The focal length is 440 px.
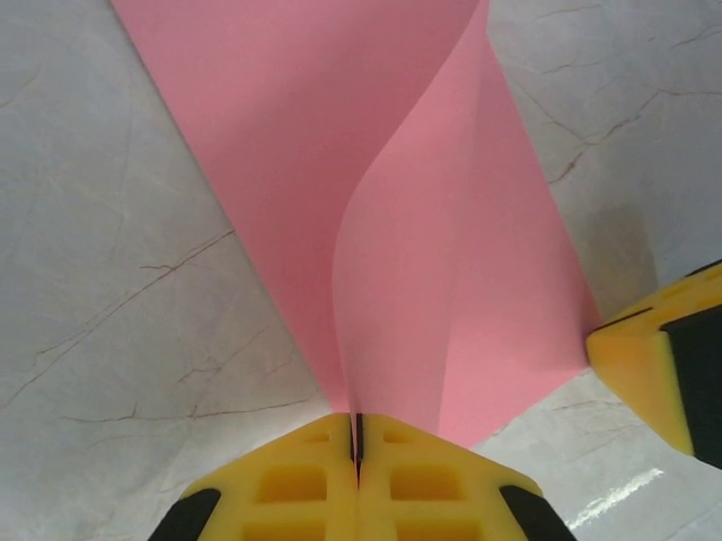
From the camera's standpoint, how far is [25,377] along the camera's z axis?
10.7 centimetres

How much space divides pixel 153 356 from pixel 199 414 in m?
0.020

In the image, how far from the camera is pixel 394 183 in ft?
0.423

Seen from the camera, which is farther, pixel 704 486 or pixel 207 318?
pixel 704 486

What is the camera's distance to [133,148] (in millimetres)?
111

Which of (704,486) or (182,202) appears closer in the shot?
(182,202)

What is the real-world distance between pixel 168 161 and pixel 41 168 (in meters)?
0.029

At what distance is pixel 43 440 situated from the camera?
0.356 feet

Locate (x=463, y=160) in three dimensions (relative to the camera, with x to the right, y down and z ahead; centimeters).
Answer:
(3.3, -3.4, 13.4)

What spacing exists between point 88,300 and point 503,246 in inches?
4.65

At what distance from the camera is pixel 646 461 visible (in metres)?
0.160

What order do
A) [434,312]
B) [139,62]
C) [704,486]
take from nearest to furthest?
[139,62] → [434,312] → [704,486]

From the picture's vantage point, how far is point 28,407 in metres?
0.107

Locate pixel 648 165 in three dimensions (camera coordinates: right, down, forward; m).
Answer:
(0.102, -0.037, 0.153)

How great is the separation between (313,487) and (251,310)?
0.194 feet

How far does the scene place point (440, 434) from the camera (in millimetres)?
137

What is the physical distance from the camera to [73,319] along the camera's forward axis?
4.29 inches
